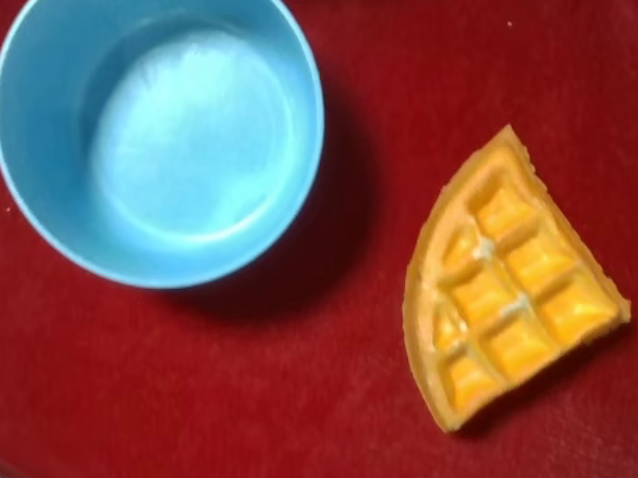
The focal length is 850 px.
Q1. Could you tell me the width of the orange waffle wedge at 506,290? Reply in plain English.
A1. 0.071 m

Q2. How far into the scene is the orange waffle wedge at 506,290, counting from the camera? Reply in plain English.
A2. Roughly 0.314 m from the viewpoint.

